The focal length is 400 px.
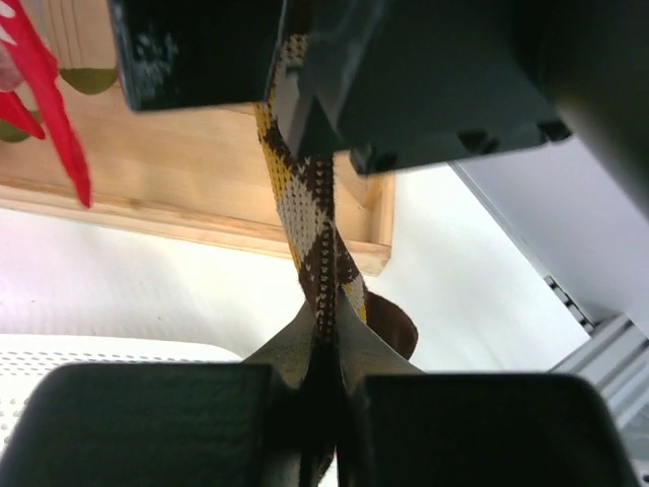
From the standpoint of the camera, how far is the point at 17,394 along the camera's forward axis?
369mm

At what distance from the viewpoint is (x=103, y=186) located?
0.488 meters

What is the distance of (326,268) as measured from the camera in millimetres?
107

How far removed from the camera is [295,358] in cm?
8.3

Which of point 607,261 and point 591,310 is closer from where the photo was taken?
point 607,261

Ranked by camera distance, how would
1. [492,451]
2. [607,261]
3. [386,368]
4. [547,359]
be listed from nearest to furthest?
[492,451]
[386,368]
[547,359]
[607,261]

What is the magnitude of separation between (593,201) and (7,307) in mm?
688

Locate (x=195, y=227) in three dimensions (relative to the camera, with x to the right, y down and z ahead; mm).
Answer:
(-151, -20, 443)

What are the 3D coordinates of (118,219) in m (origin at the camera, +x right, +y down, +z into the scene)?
(-0.241, -0.029, 0.449)

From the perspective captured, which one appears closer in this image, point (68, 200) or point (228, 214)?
point (68, 200)

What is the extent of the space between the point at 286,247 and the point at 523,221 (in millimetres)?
365

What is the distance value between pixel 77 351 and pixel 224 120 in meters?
0.364

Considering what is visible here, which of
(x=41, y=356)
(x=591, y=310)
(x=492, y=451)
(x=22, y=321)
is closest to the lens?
(x=492, y=451)

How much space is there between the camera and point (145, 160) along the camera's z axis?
0.515 metres

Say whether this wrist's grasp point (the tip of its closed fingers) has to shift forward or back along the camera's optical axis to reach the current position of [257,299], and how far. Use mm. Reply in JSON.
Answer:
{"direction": "forward", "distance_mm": 308}

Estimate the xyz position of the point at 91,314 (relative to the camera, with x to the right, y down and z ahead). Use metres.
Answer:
(-0.253, 0.073, 0.419)

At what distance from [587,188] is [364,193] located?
0.284 metres

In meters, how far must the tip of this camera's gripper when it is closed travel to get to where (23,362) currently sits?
0.341

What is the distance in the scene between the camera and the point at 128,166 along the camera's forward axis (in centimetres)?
50.6

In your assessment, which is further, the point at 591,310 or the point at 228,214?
the point at 591,310

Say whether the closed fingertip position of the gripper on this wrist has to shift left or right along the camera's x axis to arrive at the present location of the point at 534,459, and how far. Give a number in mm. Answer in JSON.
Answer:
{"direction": "right", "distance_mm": 17}

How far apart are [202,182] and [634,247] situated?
54.7cm

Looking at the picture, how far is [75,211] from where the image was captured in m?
0.445

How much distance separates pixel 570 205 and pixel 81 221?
0.619 m

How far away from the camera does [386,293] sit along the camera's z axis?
48.8 centimetres

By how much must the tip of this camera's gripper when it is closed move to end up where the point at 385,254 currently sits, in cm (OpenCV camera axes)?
(6.5, -0.9, 30.3)

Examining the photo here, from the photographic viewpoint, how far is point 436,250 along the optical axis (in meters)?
0.531
